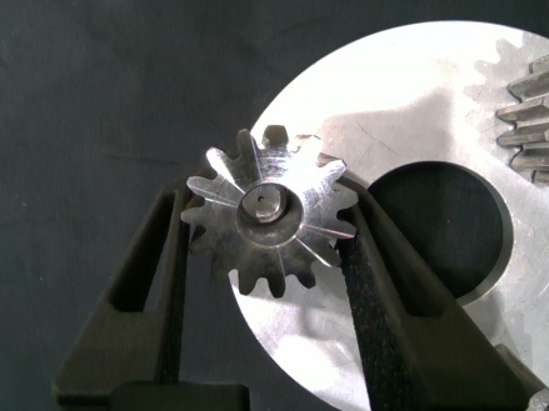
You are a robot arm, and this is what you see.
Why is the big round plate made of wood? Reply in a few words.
It's metal, not wood.
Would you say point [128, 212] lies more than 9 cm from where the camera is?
yes
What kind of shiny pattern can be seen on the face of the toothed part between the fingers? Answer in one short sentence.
Bright streaks of reflected light fan out from its center.
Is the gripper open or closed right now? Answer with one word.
Open
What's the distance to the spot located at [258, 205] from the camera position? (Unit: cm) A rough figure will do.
11 cm or so.
